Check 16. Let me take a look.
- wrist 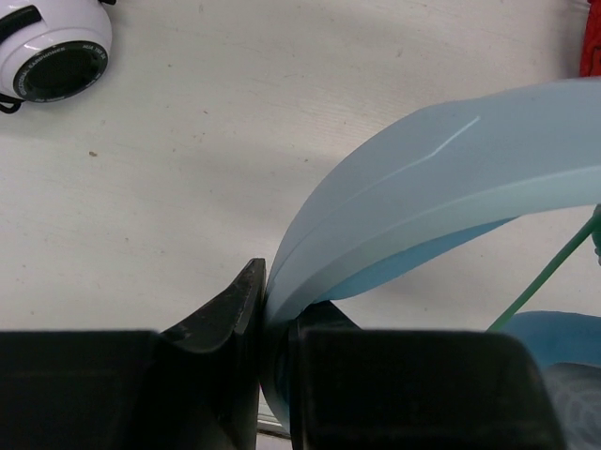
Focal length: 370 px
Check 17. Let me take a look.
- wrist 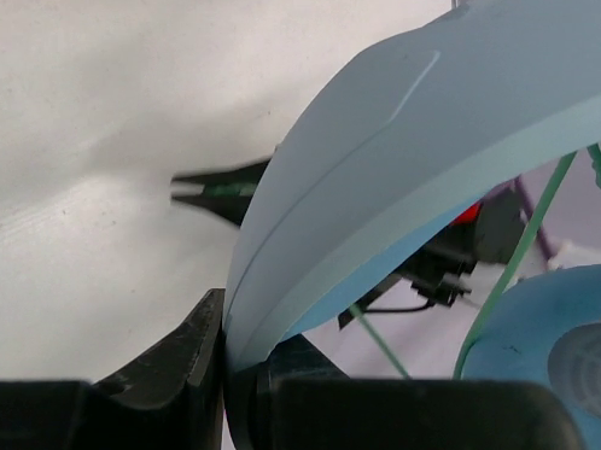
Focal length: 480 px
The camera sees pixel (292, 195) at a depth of nine centimetres.
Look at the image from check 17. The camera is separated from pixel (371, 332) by sixty-six centimetres.
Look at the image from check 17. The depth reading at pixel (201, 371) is eight centimetres.
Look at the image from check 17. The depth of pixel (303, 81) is forty-nine centimetres.
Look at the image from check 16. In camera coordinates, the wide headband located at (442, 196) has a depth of seven centimetres.
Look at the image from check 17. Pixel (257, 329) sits nine centimetres from the camera.
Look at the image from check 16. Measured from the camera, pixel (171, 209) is thirty-three centimetres away.
